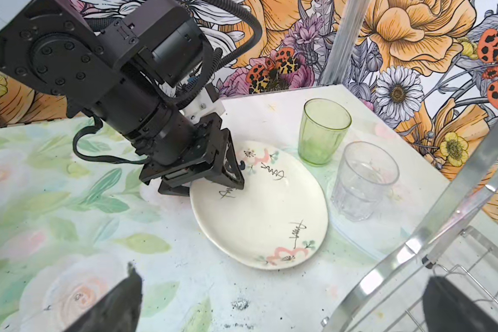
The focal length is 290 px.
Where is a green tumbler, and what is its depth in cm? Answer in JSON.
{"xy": [322, 130], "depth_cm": 45.7}
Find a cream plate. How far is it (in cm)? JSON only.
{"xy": [267, 207], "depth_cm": 42.3}
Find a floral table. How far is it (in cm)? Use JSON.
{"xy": [57, 212], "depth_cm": 35.8}
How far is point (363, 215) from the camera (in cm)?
43.3
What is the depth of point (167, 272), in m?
0.333
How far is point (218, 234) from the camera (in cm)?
36.1
